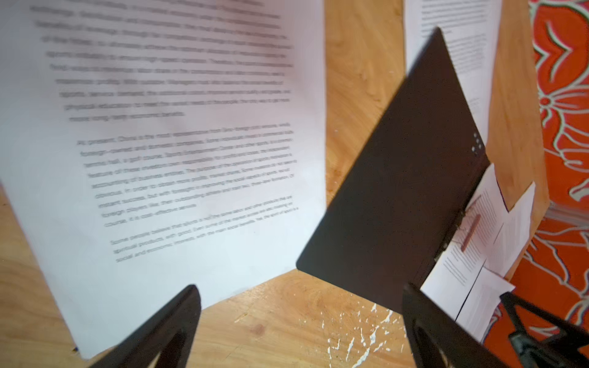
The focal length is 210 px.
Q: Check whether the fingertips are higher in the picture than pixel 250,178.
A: no
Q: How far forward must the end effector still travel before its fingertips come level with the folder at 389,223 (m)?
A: 0.162 meters
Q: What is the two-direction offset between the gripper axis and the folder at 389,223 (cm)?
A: 12.6 centimeters right, 9.0 centimeters down
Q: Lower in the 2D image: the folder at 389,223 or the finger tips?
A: the finger tips
